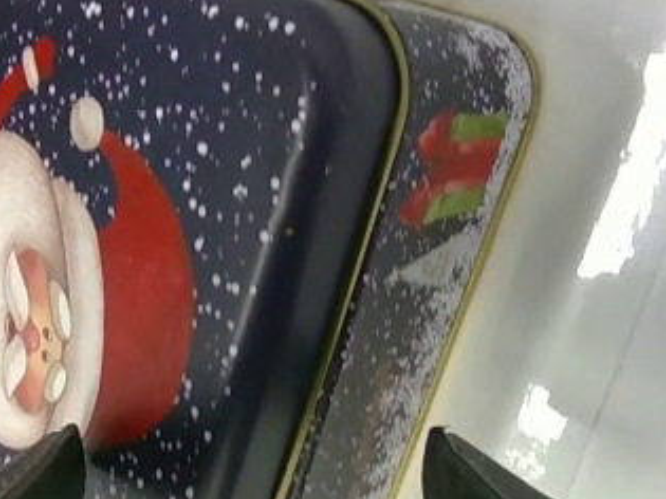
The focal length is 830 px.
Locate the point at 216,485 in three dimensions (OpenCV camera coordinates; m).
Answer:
(-0.019, 0.038, 0.130)

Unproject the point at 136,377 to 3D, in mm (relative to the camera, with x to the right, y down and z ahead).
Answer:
(-34, 22, 138)

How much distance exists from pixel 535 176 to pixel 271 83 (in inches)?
2.56

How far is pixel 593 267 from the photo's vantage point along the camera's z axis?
155 mm

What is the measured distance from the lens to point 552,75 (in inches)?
6.16

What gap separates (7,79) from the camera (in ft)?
0.50

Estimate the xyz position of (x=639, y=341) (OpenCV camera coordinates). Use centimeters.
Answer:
(5.4, 1.7, 15.1)

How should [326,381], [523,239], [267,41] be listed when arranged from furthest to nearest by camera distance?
[523,239], [326,381], [267,41]

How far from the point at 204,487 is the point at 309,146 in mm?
58

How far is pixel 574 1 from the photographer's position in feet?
0.50

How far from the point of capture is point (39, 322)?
0.16m

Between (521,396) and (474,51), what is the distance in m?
0.07

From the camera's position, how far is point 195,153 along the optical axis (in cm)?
12.5

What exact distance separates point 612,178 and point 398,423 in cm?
6.3

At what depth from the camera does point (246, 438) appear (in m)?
0.13

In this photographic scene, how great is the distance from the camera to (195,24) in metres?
0.12

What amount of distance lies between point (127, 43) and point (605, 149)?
0.08m

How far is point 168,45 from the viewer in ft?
0.41

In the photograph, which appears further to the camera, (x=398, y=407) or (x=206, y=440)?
(x=398, y=407)

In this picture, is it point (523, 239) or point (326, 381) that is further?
point (523, 239)

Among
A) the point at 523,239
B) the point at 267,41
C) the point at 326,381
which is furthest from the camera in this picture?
the point at 523,239

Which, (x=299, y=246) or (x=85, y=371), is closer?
(x=299, y=246)

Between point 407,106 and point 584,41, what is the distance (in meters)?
0.05
